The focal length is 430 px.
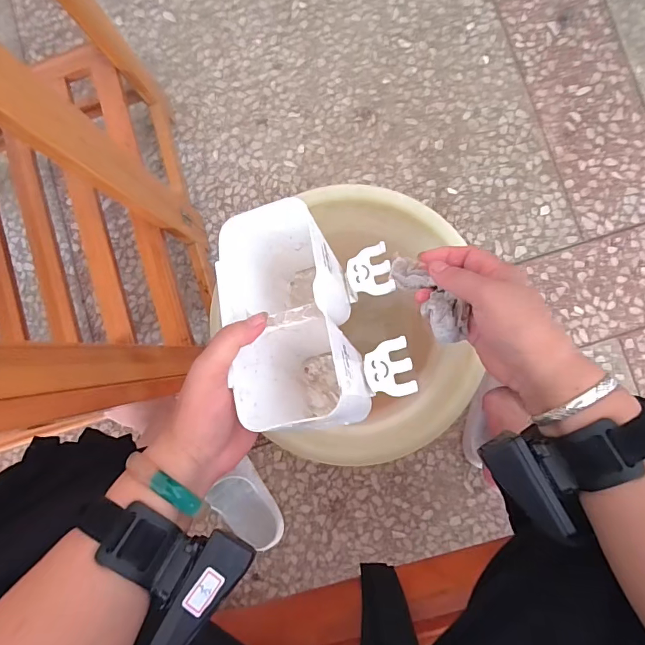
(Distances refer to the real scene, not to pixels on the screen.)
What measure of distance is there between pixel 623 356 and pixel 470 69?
0.591 m

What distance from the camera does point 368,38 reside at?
814 mm

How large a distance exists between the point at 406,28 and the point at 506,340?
0.774m

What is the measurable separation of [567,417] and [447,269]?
12.9cm

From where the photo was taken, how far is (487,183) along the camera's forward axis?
787mm

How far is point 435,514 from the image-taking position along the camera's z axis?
76.2cm

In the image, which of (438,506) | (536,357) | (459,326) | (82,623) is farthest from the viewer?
(438,506)

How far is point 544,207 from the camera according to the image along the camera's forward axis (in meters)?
0.776

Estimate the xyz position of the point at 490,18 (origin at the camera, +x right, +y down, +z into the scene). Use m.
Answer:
(0.315, -0.568, 0.800)

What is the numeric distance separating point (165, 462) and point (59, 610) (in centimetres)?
8.7

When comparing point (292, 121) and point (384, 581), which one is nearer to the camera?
point (384, 581)

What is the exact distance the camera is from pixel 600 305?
0.761 m

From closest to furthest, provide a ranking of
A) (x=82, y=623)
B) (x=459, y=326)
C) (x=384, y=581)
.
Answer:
(x=82, y=623)
(x=459, y=326)
(x=384, y=581)

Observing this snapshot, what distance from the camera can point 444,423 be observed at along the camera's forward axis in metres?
0.490

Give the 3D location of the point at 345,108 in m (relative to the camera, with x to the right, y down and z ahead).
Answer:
(0.044, -0.407, 0.812)

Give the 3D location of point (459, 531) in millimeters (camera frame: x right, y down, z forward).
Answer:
(243, 370, 756)

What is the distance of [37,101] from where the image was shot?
398mm

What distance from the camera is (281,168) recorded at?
81.4 cm

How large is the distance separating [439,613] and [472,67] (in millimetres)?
875

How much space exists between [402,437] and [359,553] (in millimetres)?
385

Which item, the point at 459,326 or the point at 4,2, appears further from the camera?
the point at 4,2

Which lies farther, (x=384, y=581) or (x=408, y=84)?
(x=408, y=84)

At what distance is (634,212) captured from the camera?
0.771 m
